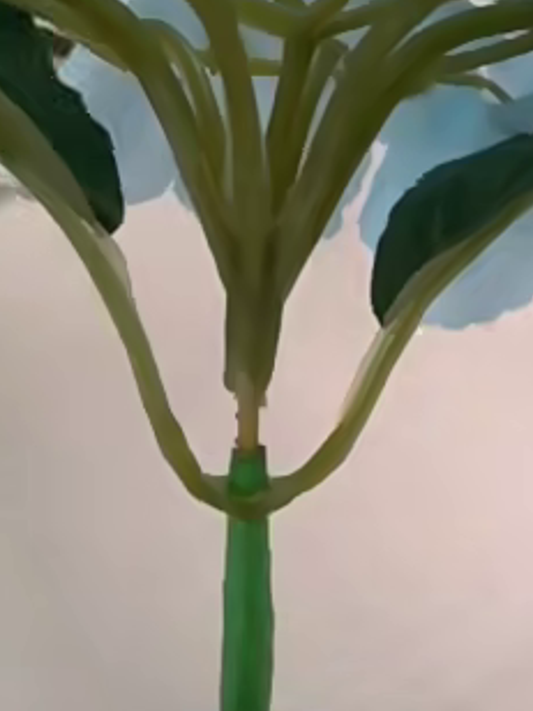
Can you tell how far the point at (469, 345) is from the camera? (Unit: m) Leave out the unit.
0.388

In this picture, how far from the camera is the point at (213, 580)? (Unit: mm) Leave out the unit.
369

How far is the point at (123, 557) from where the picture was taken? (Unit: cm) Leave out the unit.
39.3

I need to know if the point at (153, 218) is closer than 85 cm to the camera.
Yes

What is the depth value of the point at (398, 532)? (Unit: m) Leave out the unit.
0.351

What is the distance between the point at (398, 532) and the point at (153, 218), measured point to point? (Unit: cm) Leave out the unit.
25.4

